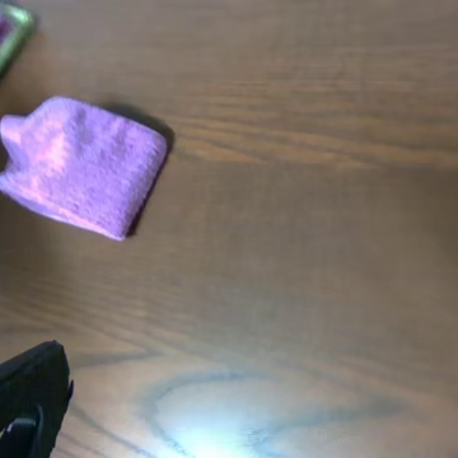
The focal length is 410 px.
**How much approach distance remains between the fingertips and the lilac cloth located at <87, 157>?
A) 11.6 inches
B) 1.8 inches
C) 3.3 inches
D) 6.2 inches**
A

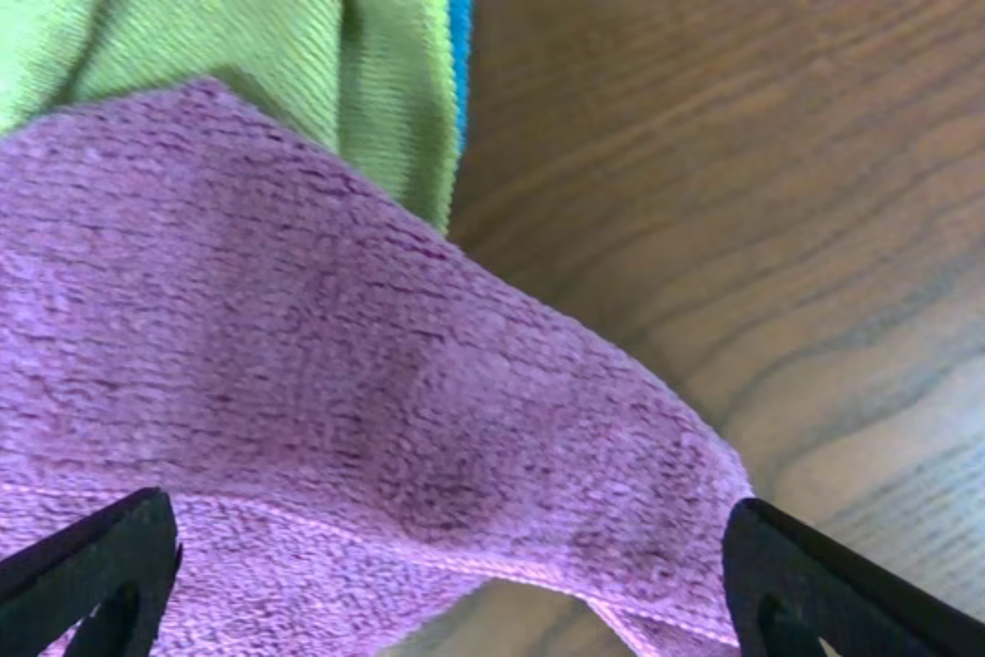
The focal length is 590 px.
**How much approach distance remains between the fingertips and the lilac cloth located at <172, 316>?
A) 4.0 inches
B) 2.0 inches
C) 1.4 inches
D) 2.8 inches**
C

